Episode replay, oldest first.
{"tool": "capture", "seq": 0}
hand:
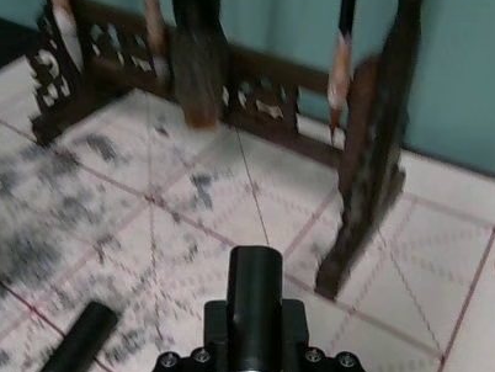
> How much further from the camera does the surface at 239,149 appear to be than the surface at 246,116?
71mm.
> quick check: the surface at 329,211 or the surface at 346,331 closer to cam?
The surface at 346,331.
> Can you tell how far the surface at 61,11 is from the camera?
314mm.
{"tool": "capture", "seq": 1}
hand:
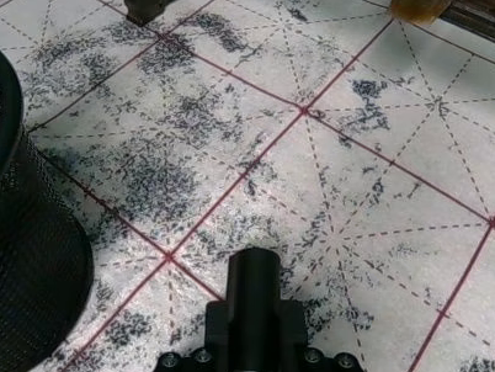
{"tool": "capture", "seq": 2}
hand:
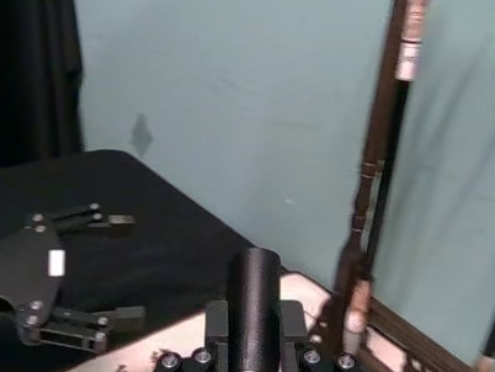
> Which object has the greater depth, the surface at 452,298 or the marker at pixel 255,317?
The surface at 452,298.
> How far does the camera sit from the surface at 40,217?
341mm.
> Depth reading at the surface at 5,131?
854mm.
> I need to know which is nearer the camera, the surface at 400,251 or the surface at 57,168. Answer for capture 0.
The surface at 400,251.
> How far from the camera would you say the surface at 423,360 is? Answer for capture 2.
322mm.
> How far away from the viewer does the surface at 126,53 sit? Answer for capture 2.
720mm.
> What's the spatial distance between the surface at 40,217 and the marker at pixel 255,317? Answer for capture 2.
236mm.
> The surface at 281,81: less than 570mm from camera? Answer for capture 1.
Yes.
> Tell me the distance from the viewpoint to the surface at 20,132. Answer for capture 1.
120mm.
